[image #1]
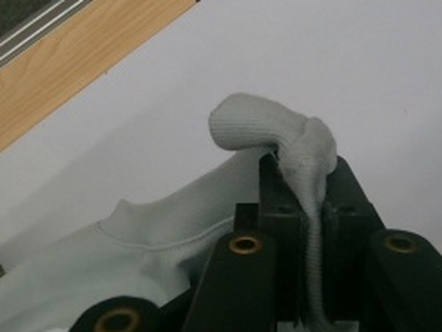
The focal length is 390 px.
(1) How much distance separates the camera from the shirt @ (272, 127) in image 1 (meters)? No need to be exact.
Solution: Looks like 0.10m.
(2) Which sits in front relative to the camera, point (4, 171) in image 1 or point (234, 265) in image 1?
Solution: Point (234, 265) in image 1 is nearer the lens.
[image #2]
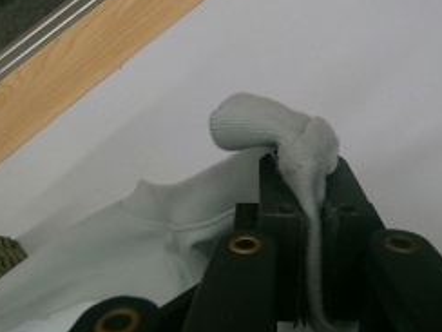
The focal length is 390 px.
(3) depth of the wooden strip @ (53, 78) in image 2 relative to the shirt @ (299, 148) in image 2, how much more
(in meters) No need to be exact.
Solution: By about 0.35m.
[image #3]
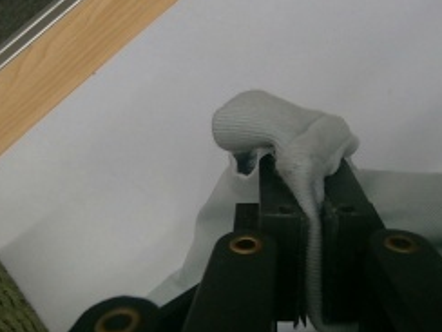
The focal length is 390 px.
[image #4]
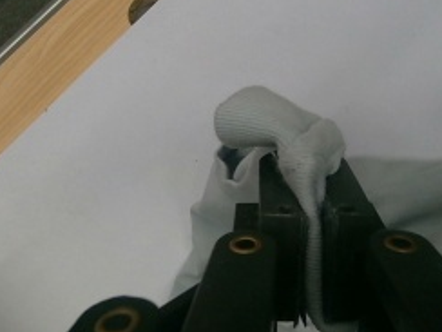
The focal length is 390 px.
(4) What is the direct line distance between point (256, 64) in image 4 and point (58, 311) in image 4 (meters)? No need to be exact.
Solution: Close to 0.28m.
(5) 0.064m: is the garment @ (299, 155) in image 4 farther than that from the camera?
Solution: yes
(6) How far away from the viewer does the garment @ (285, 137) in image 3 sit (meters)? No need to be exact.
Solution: The garment @ (285, 137) in image 3 sits about 0.10m away.
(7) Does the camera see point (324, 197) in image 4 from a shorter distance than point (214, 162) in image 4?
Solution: yes
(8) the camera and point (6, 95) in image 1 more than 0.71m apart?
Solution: no
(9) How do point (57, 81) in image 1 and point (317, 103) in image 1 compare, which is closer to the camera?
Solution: Point (317, 103) in image 1, by the look of it.
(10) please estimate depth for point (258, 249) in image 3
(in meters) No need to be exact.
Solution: The camera is 0.07m from point (258, 249) in image 3.
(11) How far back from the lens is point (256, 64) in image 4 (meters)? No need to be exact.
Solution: Approximately 0.37m.
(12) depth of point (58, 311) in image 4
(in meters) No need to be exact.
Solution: It's roughly 0.34m from the lens.
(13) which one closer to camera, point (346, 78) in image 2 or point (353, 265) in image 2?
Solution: It's point (353, 265) in image 2.
